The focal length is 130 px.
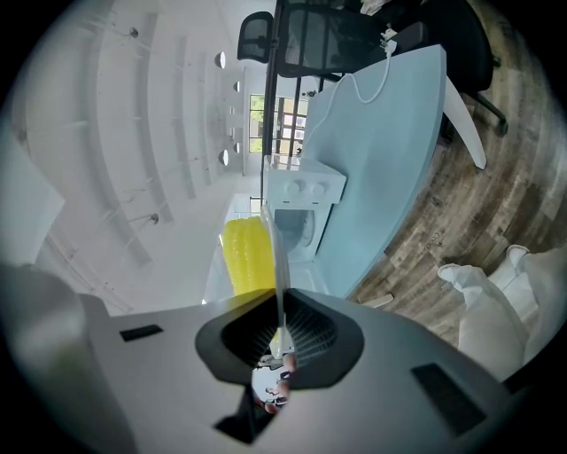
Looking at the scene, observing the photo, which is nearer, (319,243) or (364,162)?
(364,162)

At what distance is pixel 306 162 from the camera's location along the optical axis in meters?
0.483

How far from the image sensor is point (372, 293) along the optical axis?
1081 millimetres

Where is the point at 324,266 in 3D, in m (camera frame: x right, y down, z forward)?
(0.176, 0.181, 0.553)

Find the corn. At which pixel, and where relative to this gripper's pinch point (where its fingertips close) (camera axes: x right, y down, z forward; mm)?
(245, 258), offset (-25, -25, 1)

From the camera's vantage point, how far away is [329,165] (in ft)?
1.627

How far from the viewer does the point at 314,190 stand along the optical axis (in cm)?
37.5

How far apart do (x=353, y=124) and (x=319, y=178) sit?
0.212 meters

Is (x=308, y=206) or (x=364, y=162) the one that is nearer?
(x=364, y=162)

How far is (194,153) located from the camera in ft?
13.053

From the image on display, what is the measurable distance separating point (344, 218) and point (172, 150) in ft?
15.649

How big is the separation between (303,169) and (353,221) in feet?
0.695

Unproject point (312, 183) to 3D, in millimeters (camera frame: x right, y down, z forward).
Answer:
(81, -119, 369)

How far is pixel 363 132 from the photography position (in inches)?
11.68

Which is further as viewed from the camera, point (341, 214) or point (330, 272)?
point (330, 272)

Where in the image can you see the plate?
[275,258]

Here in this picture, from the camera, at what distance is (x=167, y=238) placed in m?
2.902

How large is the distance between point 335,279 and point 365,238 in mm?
221

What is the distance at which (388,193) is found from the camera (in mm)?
251
